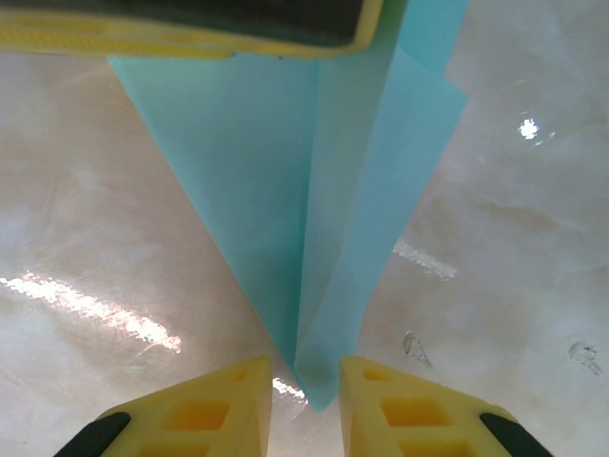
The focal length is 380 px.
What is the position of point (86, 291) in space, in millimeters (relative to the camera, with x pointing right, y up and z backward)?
(-55, -15, -93)

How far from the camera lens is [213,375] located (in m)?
0.079

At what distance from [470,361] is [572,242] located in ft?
0.146

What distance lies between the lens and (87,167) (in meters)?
0.088

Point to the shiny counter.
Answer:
[514,238]

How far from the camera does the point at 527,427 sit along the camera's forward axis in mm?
115

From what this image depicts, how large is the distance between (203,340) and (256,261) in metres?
0.025

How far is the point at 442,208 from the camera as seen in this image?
0.324 feet

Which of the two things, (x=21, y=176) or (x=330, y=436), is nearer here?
(x=21, y=176)

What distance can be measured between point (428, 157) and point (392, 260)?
2.8 centimetres

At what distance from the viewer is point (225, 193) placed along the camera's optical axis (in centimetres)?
9.3

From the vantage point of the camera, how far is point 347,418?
7.8cm

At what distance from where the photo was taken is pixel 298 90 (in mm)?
91

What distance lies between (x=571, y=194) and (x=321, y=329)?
7.8 cm

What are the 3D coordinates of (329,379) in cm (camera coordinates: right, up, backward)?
(0.7, -4.1, -10.4)

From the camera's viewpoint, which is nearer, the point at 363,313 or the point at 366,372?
the point at 366,372

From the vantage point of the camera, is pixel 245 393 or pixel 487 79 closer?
pixel 245 393

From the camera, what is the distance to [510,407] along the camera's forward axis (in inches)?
4.44

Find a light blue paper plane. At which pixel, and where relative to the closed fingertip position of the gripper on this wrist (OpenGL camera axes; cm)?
(285, 190), offset (-0.5, 4.6, -0.1)
